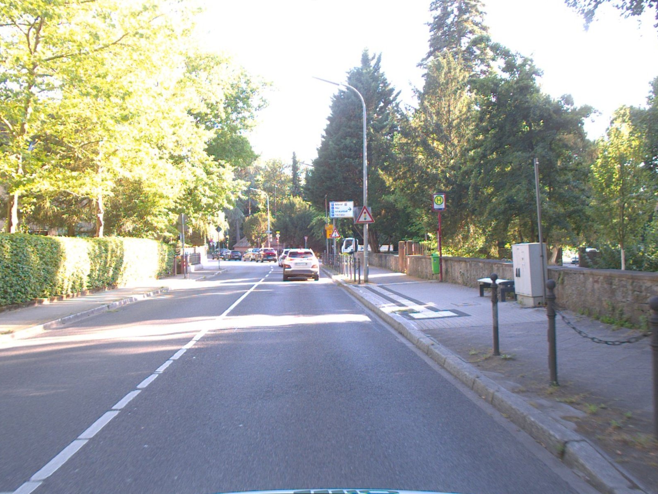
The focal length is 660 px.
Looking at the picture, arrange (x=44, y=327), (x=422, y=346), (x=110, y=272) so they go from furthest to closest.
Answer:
(x=110, y=272) > (x=44, y=327) > (x=422, y=346)

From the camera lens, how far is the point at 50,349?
11.3 meters

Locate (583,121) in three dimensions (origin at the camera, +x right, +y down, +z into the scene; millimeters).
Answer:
(9095, -4273, 23947)

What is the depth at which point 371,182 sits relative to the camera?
5225 centimetres

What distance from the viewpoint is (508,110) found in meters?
23.3

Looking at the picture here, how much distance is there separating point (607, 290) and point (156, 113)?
1735 cm

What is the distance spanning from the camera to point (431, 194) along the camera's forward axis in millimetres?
29166

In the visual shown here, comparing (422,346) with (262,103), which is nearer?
(422,346)

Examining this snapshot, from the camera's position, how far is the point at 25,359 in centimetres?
1037

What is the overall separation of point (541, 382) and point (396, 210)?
146ft

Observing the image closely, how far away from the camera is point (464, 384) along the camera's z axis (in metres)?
7.93

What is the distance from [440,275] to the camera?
25915 mm

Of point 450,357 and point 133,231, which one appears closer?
point 450,357

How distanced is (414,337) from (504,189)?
1274 cm

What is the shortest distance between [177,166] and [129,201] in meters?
8.21

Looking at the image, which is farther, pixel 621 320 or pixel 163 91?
pixel 163 91

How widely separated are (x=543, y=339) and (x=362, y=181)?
48895 mm

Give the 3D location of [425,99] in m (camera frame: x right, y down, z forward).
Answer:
(4.60, -6.71, 31.69)

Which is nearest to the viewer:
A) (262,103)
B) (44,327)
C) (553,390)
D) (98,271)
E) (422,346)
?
(553,390)

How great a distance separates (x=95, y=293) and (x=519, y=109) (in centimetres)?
1650

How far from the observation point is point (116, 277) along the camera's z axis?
27.2 m

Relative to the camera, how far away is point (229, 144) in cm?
5112

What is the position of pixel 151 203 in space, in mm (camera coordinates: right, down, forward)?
(-10063, -2332, 37519)
